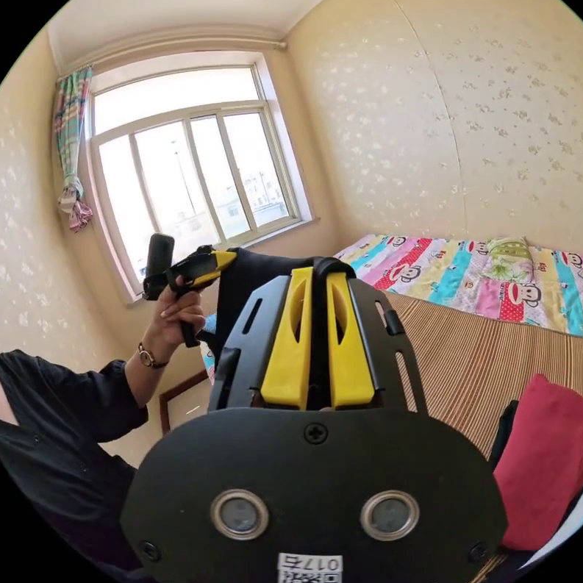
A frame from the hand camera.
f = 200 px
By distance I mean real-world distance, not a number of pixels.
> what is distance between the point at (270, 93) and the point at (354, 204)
1.37 m
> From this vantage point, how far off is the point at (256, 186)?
1.75 m
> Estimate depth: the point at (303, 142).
1.63 m
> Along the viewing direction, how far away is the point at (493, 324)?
0.51 m
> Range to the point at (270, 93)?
1.38 m
